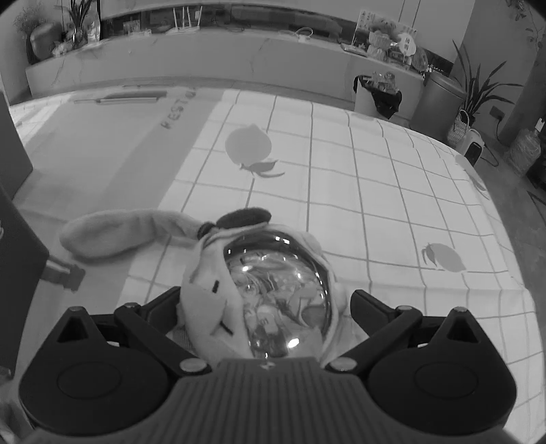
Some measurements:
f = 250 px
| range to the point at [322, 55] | 1140 millimeters |
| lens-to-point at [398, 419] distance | 39 millimeters |
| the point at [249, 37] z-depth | 1103 millimeters |
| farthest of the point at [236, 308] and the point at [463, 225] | the point at [463, 225] |
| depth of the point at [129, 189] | 197 millimeters |
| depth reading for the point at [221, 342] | 102 millimeters |
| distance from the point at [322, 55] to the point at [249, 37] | 408 millimeters |
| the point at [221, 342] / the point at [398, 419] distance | 80 millimeters |
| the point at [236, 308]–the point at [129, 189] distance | 155 millimeters |
